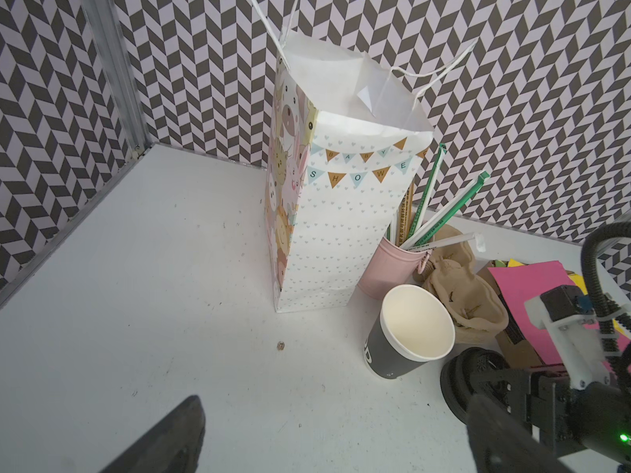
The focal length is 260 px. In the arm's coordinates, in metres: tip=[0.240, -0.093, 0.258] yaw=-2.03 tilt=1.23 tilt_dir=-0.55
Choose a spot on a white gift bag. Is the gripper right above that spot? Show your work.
White gift bag: at (351, 129)
Going straight down, the gripper lands: below the picture
Error right in the picture ≈ 0.017 m
Error up in the picture ≈ 0.185 m
Picture right, in the arm's axes = (cos(yaw), sin(yaw)) = (cos(-2.03), sin(-2.03)) = (-0.443, -0.896)
Picture up, in the arm's axes = (-sin(yaw), cos(yaw)) = (0.896, -0.443)
Move = error right · picture right + error up · picture up = 0.017 · (-0.443, -0.896) + 0.185 · (0.896, -0.443) = (0.158, -0.097) m
Target = tip + move = (0.240, -0.093) + (0.158, -0.097) = (0.398, -0.190) m
Distance to move = √(0.158² + (-0.097)²) = 0.185 m
Lined up (within 0.02 m)? 0.185 ≥ 0.02, so no
